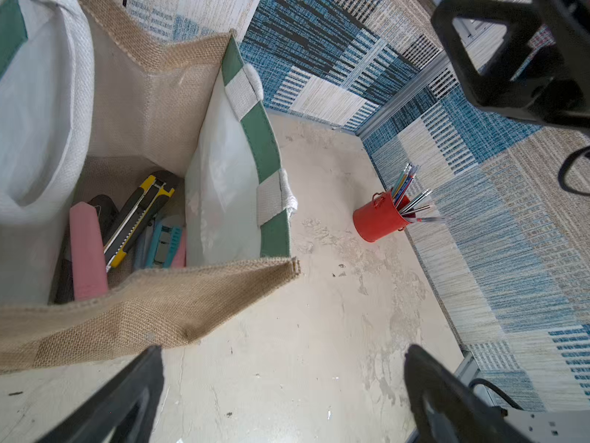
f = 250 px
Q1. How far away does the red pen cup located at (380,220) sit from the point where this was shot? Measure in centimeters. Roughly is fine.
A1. 60 centimeters.

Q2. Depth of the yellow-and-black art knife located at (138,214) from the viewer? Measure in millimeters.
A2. Its depth is about 323 millimeters.

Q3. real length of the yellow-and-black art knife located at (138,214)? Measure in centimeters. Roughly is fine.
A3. Around 14 centimeters, longest side.

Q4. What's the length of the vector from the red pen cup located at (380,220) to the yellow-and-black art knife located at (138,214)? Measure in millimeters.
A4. My estimate is 506 millimeters.

